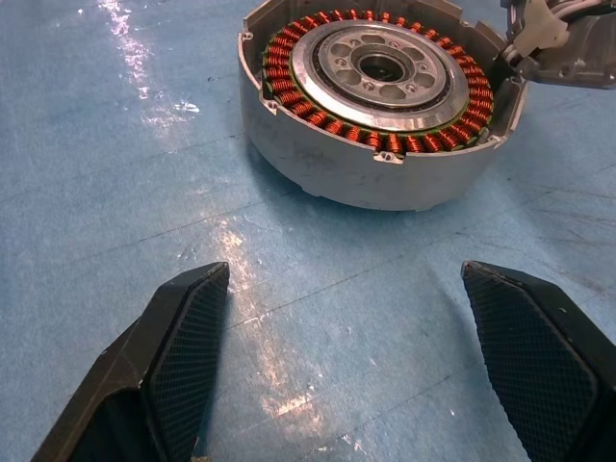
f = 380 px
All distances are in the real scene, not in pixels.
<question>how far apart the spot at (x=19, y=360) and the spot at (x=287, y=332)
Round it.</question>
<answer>approx. 7 cm</answer>
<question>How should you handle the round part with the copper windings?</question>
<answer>Grip it by its solid grey outer wall and avoid pressing on or scraping the copper coils.</answer>
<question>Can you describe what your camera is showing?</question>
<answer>A round grey motor part with a ring of copper coils sits on a scuffed blue surface, with another grey part at the upper right and two black gripper fingers in the foreground.</answer>
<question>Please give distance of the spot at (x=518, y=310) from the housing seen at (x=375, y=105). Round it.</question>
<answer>approx. 7 cm</answer>
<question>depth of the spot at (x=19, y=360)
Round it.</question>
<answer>approx. 10 cm</answer>
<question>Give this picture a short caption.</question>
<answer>Open motor on a blue work surface</answer>
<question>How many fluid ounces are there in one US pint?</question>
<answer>There are 16 US fluid ounces in one US pint.</answer>
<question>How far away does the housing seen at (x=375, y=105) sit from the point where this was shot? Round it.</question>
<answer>approx. 12 cm</answer>
